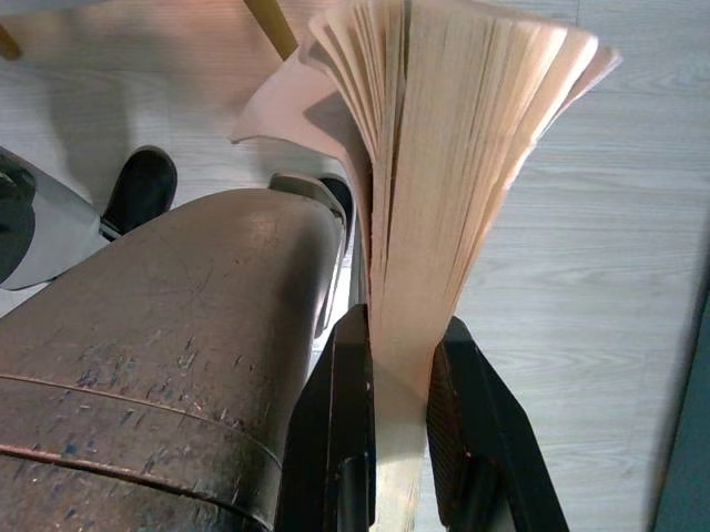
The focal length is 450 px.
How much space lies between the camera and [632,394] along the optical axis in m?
0.70

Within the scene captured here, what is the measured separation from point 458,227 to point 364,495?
4.5 centimetres

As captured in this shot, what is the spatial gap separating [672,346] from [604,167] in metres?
0.30

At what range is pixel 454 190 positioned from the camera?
0.07 m

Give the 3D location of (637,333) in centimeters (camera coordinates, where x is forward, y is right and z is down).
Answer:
(67.4, 42.5, 11.0)

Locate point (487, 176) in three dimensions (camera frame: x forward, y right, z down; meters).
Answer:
(0.073, 0.022, -0.014)

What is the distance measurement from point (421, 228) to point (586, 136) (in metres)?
0.63

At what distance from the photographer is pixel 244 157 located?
0.59m

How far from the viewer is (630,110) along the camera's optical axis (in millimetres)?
597

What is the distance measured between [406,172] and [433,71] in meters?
0.02

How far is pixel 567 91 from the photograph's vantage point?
0.07m

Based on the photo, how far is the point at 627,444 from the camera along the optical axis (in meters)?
0.73

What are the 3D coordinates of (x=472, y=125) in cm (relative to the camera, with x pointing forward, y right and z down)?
(7.1, 1.9, -2.1)

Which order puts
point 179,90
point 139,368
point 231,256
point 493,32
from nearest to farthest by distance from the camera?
1. point 493,32
2. point 139,368
3. point 231,256
4. point 179,90

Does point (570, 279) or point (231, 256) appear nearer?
point (231, 256)

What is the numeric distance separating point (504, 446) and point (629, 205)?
2.210ft

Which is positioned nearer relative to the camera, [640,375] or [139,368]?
[139,368]

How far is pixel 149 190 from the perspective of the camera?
0.57m

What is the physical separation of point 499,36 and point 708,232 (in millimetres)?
747

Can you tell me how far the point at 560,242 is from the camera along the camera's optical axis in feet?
2.08

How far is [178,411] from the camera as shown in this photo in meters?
0.08

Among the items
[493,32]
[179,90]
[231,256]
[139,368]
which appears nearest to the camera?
[493,32]

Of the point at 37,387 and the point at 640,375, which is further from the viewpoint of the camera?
the point at 640,375
